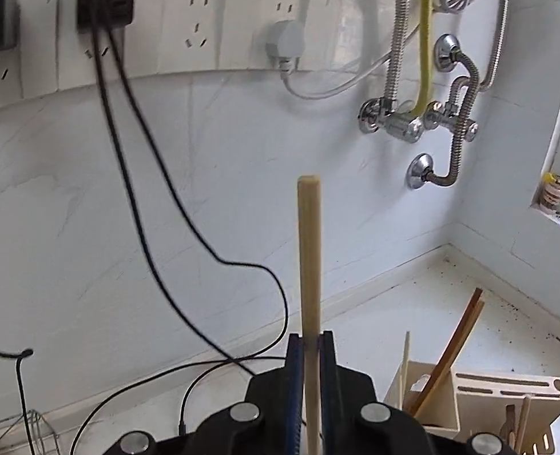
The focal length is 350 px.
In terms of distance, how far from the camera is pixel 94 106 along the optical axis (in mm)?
252

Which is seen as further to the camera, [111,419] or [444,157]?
[444,157]

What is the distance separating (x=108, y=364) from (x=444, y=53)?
0.623m

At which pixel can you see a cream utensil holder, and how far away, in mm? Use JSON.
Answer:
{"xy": [487, 410], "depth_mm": 271}

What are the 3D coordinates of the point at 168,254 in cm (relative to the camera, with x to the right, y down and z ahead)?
(-12.0, 2.7, 36.4)

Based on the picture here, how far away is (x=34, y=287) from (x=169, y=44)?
0.256 meters

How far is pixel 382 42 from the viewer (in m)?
0.377

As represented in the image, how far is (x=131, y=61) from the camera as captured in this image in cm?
24.6

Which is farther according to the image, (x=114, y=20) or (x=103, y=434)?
(x=103, y=434)

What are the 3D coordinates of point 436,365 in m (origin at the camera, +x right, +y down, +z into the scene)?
(0.152, 0.133, 0.298)

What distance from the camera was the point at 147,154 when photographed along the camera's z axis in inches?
11.87

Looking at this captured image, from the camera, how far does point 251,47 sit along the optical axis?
0.968ft

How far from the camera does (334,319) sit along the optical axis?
58.2cm

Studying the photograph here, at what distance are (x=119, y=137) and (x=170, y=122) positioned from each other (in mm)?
48

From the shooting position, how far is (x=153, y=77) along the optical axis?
0.269 metres

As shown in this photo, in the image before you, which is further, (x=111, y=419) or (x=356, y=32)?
(x=111, y=419)

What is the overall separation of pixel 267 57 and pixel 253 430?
0.315 meters

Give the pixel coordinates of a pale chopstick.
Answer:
(308, 278)

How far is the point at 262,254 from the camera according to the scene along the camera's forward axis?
1.458 ft
